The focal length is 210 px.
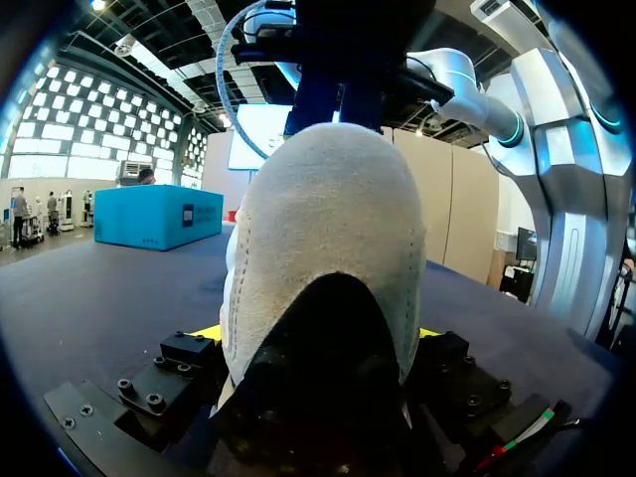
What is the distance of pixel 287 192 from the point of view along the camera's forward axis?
69 mm

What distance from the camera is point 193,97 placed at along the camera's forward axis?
3.827 m

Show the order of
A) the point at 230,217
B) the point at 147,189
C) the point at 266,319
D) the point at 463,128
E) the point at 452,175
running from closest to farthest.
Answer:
the point at 266,319, the point at 147,189, the point at 230,217, the point at 452,175, the point at 463,128

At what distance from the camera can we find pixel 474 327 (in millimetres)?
161

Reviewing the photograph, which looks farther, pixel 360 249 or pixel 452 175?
pixel 452 175

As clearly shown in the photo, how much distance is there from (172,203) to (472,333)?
21.26 inches

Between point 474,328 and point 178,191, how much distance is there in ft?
1.849

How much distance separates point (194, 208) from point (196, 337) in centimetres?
49.3

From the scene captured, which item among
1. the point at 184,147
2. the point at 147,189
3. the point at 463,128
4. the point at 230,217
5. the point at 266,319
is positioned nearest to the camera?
the point at 266,319

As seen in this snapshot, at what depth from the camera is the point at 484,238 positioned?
211.1 centimetres

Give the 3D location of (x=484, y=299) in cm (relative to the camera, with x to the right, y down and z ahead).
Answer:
(25.3, 8.4, 23.2)

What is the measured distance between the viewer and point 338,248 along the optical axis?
0.066 m

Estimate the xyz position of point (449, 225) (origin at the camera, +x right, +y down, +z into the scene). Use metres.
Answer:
(1.585, -0.218, 2.129)

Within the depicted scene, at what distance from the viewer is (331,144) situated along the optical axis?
0.219ft

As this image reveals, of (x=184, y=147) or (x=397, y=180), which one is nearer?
(x=397, y=180)

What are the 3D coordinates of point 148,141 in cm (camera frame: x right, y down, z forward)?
(-446.3, -271.5, 376.0)

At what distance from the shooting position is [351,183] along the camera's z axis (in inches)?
2.64

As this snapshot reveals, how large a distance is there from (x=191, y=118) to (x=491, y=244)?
7.828m

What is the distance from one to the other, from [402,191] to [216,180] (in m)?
2.392

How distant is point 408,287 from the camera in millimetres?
69

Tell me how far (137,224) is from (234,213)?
157.7cm

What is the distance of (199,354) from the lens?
66mm

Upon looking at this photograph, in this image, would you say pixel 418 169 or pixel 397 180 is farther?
pixel 418 169
